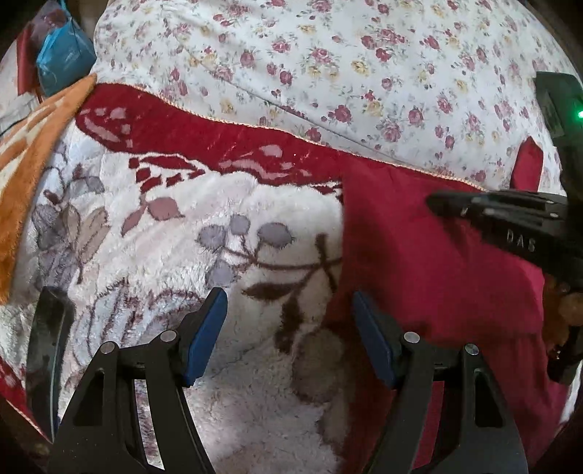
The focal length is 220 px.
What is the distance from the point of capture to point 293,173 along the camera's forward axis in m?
0.236

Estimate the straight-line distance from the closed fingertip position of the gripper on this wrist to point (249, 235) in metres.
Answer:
0.064

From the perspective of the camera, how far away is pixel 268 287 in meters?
0.147

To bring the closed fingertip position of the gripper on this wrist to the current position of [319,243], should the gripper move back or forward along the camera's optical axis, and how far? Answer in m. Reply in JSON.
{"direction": "forward", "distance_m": 0.041}

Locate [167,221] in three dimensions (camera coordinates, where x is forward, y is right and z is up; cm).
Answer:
(18.6, -11.2, 1.6)

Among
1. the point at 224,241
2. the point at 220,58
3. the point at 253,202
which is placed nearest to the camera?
the point at 224,241

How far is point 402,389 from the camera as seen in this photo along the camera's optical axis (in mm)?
50

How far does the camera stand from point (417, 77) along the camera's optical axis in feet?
0.737

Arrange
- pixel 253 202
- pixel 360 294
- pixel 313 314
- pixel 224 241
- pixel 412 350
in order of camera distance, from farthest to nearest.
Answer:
pixel 253 202 → pixel 224 241 → pixel 313 314 → pixel 360 294 → pixel 412 350

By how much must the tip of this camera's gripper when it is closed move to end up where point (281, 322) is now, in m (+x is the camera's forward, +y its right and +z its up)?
(0.002, -0.004, -0.017)

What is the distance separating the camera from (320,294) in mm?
145

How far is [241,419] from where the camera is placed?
0.095 metres

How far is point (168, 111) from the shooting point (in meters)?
0.274

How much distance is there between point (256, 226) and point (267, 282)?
0.164 feet

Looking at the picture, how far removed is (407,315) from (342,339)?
0.148 feet

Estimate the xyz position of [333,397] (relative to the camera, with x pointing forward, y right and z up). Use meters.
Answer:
(0.104, 0.026, -0.091)

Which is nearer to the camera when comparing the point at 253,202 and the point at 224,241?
the point at 224,241

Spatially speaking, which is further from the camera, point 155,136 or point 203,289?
point 155,136

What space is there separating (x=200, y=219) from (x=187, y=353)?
122 mm

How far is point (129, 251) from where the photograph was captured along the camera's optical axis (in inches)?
6.55

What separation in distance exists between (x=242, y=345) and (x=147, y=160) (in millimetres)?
265

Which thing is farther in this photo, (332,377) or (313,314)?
(313,314)

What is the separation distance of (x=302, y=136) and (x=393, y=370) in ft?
1.044

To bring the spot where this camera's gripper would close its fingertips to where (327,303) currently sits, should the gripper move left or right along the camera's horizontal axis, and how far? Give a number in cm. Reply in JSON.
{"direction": "right", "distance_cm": 2.6}

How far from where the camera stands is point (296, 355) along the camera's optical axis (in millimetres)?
120

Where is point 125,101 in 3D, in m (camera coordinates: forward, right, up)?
(0.224, -0.248, 0.210)

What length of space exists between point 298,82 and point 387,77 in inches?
5.15
